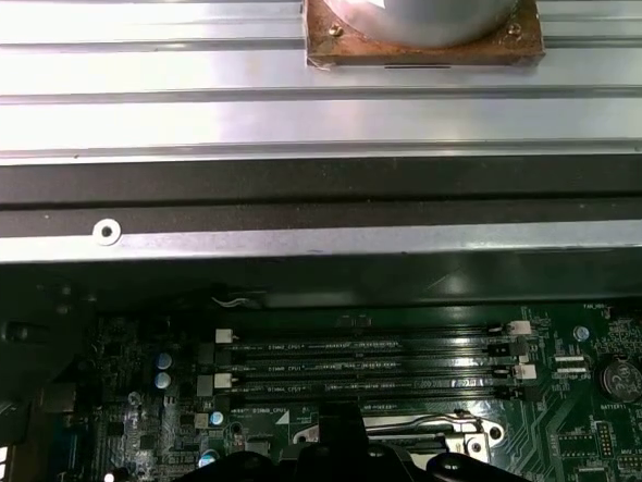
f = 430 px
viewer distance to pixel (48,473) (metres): 0.186
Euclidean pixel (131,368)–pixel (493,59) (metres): 0.286
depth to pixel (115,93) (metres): 0.275
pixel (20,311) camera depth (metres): 0.133
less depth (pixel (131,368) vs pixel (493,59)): pixel (131,368)
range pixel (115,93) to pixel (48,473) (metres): 0.219
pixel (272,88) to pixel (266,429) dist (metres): 0.204
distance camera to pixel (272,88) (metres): 0.280
